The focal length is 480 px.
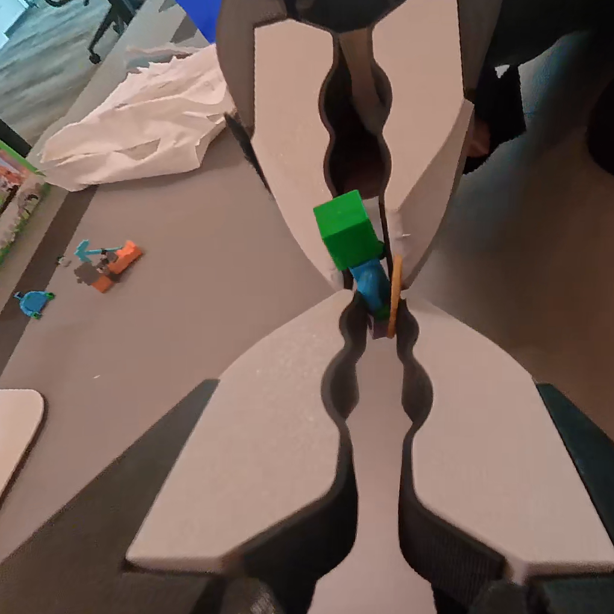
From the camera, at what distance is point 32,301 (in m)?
0.43

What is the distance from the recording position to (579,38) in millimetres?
299

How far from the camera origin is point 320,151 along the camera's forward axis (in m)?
0.14

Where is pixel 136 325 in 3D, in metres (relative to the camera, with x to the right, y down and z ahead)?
(-0.112, 0.015, 0.356)

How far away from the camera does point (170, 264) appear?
38.1cm

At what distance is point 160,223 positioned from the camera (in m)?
0.42

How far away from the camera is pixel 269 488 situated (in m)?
0.07

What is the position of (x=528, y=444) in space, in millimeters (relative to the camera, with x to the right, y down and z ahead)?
(37, 23, 75)

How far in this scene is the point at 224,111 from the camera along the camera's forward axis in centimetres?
42.6

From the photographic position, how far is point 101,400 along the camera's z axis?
32.7cm

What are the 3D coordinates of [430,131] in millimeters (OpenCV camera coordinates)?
(36, -48, 134)

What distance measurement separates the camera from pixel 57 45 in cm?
441.1
